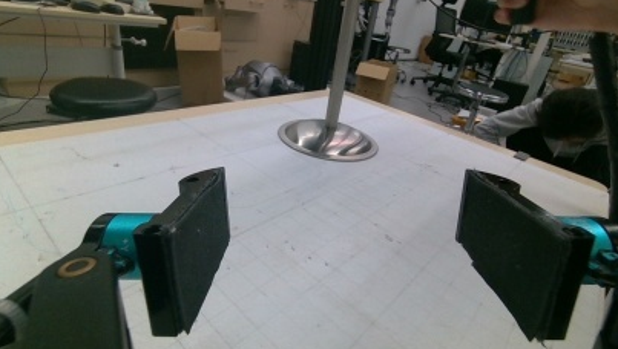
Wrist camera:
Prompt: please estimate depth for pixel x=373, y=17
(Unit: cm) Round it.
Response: 344 centimeters

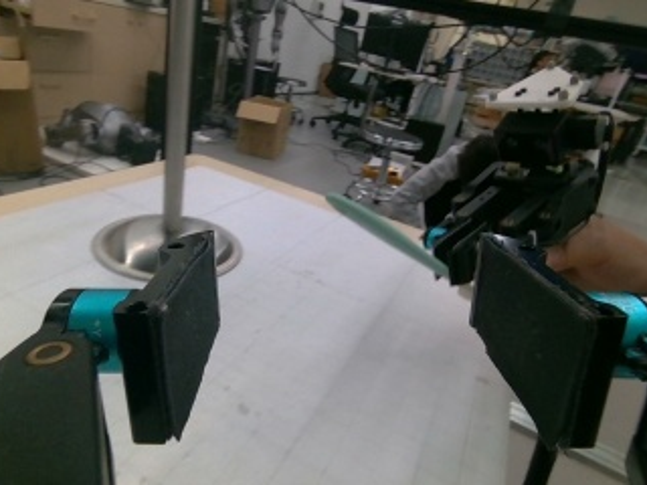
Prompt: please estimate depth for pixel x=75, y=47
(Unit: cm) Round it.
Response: 248 centimeters

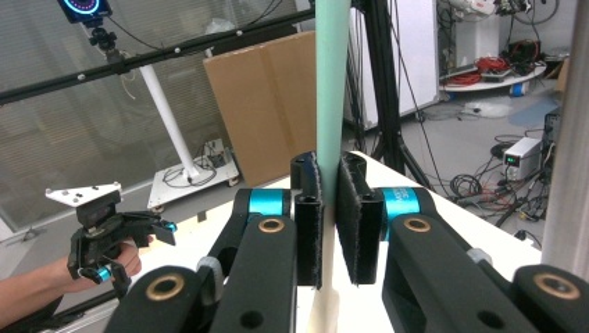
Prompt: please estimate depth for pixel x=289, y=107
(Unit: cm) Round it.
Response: 205 centimeters

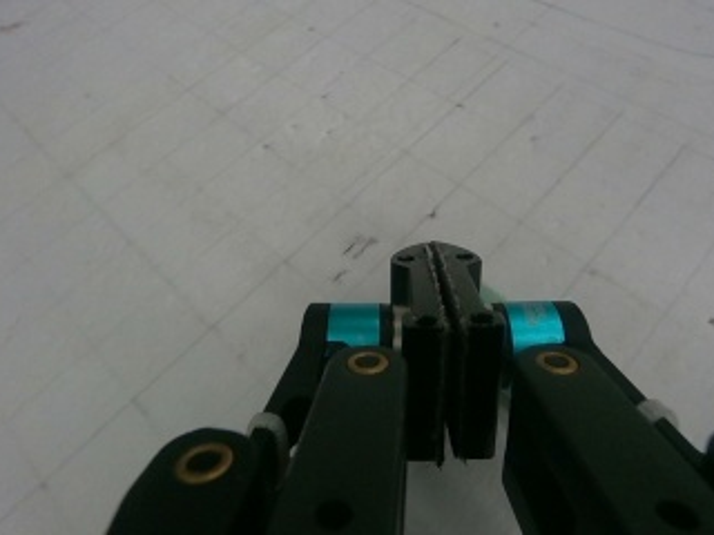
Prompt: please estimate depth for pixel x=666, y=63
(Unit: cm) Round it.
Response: 14 centimeters

